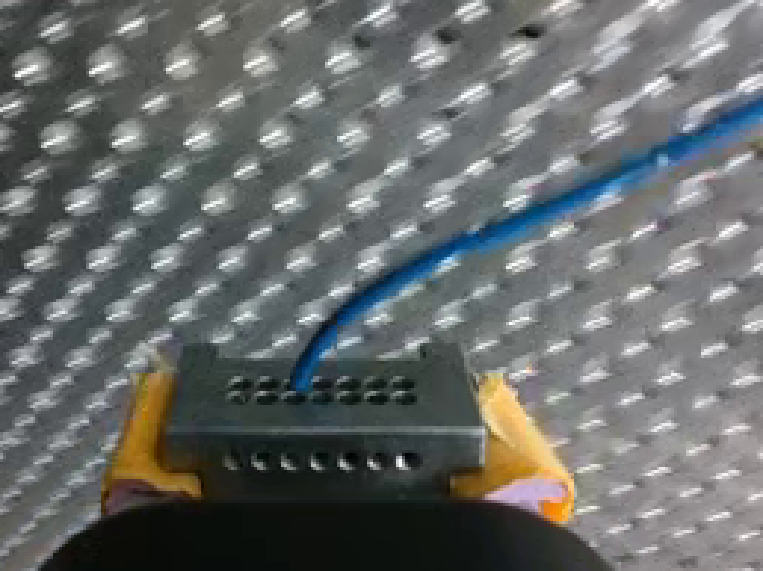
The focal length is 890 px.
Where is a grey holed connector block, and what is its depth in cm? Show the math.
Location: (326, 412)
Opposite edges: (164, 421), (483, 421)
Size in pixels = 483 − 164 = 319 px
True size ≈ 4.1 cm
Distance = focal length × true size ÷ size in pixels = 890 × 4.1 ÷ 319 = 11.4 cm
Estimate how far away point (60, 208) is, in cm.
25.2
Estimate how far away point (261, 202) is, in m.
0.239
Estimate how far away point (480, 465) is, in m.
0.114
